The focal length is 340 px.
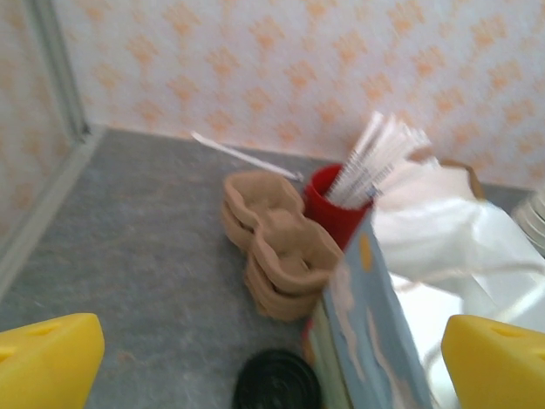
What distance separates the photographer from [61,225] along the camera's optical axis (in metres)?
0.516

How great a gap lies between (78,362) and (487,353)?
0.317 feet

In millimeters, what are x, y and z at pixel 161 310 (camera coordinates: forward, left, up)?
(453, 147, -140)

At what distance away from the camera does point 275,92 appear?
649mm

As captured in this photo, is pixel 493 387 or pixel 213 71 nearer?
pixel 493 387

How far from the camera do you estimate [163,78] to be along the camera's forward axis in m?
0.635

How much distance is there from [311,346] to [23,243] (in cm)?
43.6

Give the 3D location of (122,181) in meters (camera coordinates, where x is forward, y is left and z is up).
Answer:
(0.595, 0.263, 0.040)

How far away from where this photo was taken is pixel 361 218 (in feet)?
1.625

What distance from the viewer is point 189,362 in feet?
1.362

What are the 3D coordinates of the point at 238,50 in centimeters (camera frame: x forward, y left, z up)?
(59.4, 5.9, 26.9)

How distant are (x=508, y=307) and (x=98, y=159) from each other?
0.640 m

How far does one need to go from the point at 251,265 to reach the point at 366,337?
19.6 centimetres

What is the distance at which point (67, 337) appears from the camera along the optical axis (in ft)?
0.257

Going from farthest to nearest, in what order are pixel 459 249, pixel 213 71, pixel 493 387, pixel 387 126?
pixel 213 71 → pixel 387 126 → pixel 459 249 → pixel 493 387

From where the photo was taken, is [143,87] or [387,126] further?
[143,87]

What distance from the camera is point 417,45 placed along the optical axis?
58.1 centimetres

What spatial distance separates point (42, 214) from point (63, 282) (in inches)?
5.60

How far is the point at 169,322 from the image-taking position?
444mm

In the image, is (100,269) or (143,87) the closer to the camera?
(100,269)

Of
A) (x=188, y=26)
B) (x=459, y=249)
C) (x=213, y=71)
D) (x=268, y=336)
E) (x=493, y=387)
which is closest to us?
(x=493, y=387)

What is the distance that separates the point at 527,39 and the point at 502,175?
1.018 ft

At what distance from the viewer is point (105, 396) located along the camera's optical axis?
0.377 m
